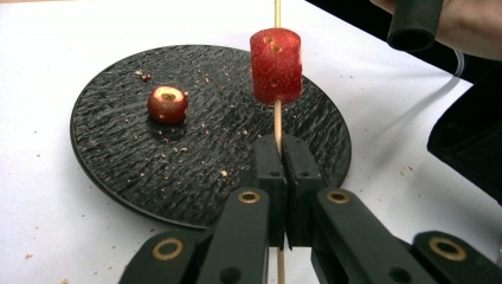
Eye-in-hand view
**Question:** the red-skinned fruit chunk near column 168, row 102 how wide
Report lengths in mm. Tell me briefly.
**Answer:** That'd be about 28 mm.

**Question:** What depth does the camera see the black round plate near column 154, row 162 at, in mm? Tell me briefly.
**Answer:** It's roughly 167 mm from the lens.

